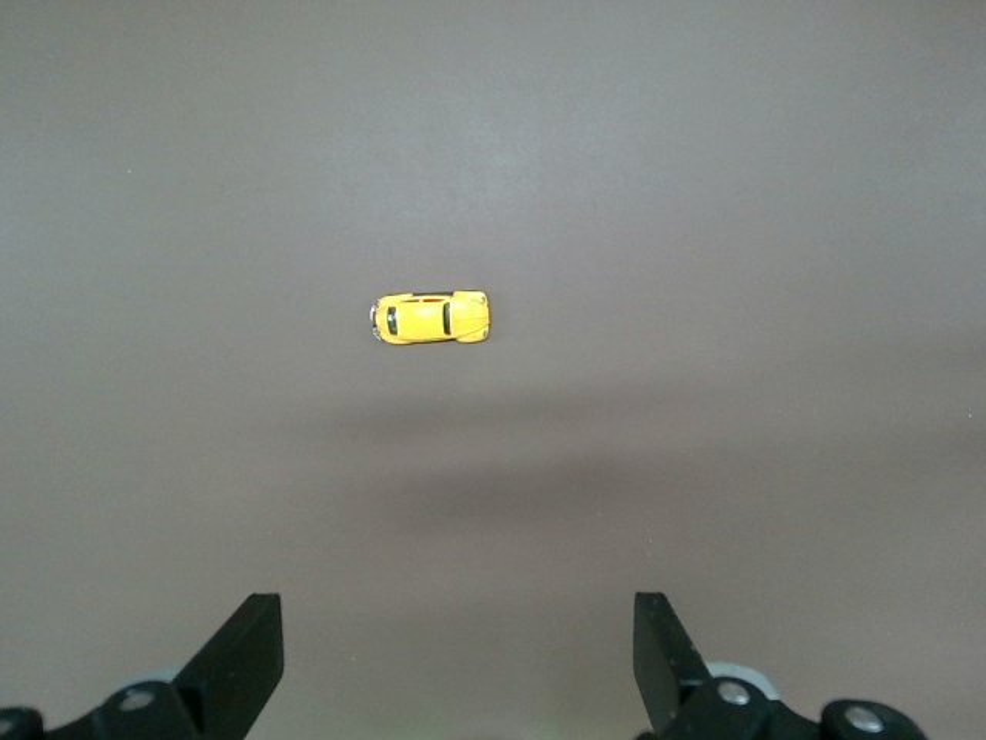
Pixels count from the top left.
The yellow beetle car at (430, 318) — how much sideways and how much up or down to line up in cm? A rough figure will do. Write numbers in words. left by five centimetres and up by eight centimetres
